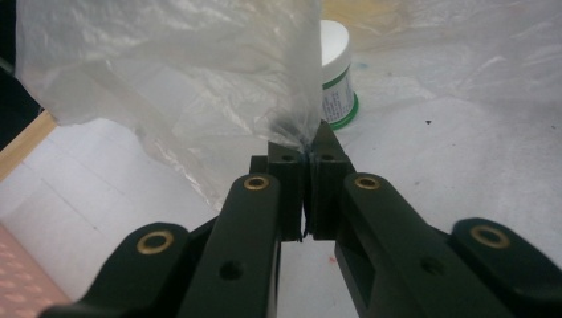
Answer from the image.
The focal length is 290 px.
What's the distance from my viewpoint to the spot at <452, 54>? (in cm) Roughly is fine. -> 19 cm.
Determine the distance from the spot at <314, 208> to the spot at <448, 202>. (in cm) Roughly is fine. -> ~9 cm
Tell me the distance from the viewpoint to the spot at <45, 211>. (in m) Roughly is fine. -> Depth: 0.23 m.
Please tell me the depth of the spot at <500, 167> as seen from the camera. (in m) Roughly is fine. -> The camera is 0.14 m from the spot at <500, 167>.
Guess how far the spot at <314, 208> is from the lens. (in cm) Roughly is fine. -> I'd say 9 cm.
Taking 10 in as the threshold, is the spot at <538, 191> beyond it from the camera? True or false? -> false
